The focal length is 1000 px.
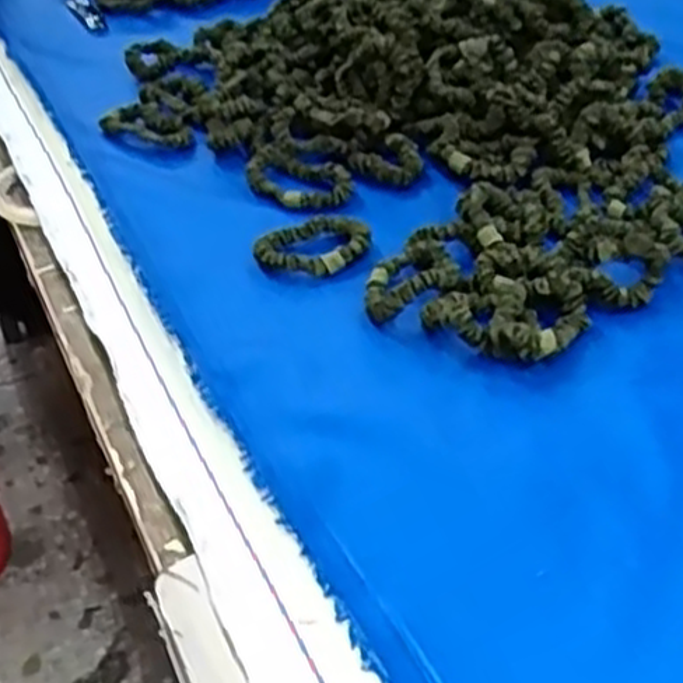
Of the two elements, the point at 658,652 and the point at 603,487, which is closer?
the point at 658,652

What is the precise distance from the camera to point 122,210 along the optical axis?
2.503 feet

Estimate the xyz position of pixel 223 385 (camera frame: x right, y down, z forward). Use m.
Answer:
(-0.069, 0.026, 0.588)

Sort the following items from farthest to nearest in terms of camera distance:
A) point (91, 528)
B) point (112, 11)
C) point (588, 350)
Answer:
point (91, 528) → point (112, 11) → point (588, 350)

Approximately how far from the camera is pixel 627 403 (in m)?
0.574

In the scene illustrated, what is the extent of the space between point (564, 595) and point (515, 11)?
2.054 feet

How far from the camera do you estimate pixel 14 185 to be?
782 mm

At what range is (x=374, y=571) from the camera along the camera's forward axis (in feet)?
1.563

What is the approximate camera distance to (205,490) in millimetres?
492

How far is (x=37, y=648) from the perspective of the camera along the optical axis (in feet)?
4.525

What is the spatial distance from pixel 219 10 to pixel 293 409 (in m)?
0.704

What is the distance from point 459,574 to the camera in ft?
1.553

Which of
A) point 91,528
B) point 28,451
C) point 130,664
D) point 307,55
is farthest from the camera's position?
point 28,451

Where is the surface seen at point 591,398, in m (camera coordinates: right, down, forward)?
(0.146, 0.033, 0.580)

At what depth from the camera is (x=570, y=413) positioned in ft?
1.861

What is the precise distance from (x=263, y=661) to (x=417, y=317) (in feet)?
0.866

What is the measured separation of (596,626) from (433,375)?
0.639 feet

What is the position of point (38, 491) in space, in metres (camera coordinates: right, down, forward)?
(-0.495, 0.246, 1.665)

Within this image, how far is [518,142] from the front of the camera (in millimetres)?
783

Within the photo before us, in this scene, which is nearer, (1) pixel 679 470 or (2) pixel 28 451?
(1) pixel 679 470

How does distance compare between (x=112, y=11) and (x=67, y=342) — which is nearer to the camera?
(x=67, y=342)

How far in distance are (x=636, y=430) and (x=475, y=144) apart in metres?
0.325

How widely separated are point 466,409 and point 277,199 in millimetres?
281
